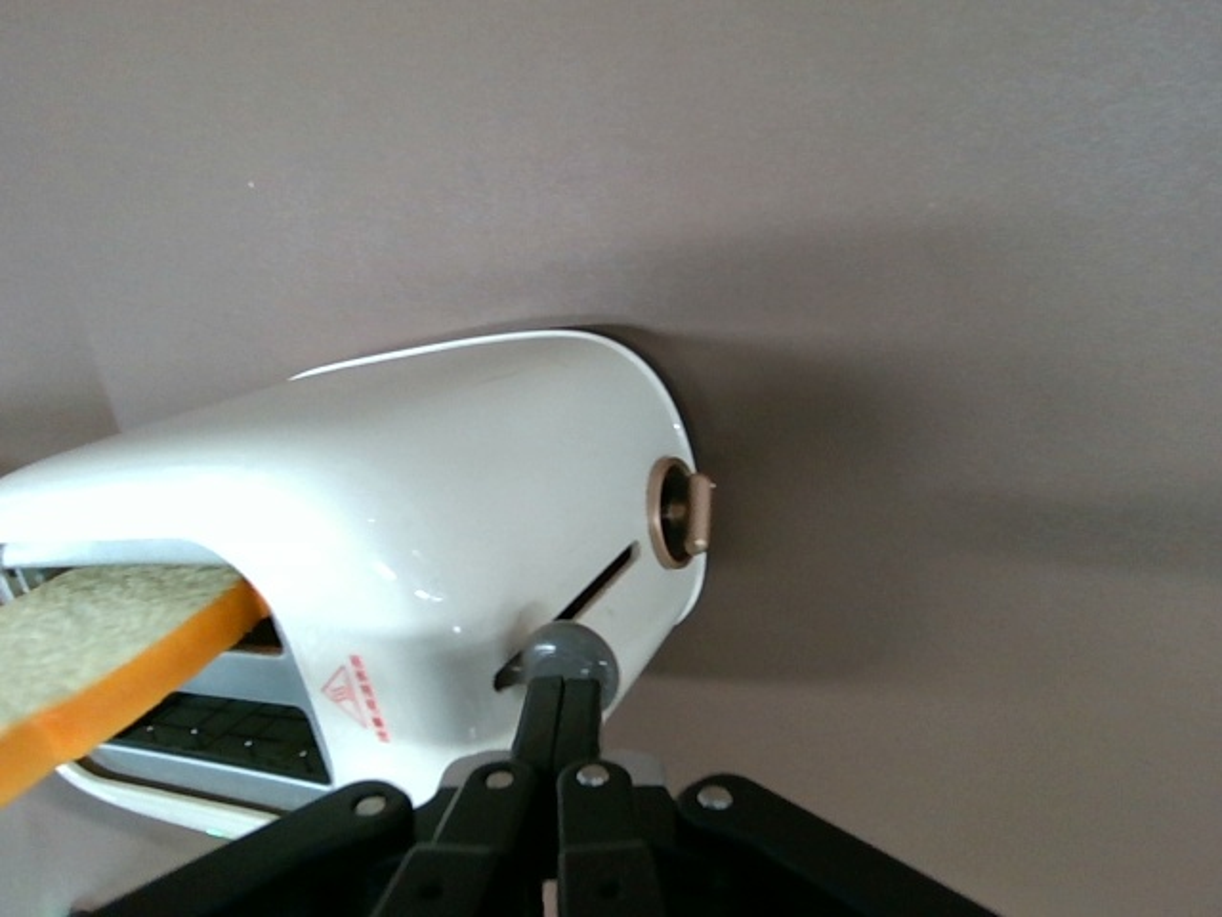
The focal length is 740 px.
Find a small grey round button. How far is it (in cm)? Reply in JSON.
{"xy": [566, 652], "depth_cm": 16.4}
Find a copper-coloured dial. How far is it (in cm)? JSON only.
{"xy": [678, 512], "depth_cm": 25.8}
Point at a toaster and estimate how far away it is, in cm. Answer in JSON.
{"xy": [459, 478], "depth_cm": 18.7}
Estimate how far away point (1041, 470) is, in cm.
24.5
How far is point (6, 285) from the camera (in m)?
0.461
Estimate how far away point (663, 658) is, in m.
0.337
